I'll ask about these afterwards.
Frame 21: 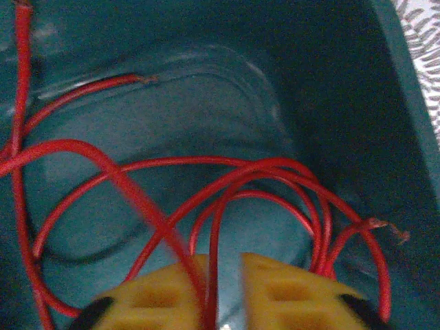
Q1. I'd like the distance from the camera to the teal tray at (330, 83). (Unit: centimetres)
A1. 9.1 cm

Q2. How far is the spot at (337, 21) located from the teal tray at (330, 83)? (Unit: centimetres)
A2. 2.0 cm

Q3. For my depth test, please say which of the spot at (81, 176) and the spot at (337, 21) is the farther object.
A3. the spot at (81, 176)

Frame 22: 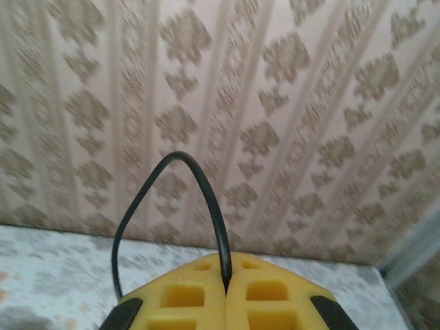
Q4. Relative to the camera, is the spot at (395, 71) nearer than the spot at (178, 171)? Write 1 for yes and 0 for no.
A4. 1

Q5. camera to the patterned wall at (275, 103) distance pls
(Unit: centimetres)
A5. 41.6 cm

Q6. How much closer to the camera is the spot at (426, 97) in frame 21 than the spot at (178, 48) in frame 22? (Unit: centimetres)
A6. 22.5 cm

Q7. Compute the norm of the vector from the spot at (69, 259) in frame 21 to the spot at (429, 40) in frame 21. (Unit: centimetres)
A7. 20.9 cm

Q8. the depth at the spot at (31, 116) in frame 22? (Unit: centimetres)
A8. 42.6 cm

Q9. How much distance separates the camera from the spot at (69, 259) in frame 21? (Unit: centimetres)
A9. 11.7 cm

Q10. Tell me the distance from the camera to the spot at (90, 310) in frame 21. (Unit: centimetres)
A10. 6.1 cm

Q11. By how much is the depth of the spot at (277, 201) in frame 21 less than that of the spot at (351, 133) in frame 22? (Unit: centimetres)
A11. 32.5 cm

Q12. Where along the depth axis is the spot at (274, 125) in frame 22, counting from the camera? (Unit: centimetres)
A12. 44.0 cm

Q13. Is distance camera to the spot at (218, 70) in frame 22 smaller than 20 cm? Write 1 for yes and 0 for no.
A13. 0

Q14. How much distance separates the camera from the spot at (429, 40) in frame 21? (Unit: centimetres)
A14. 14.1 cm

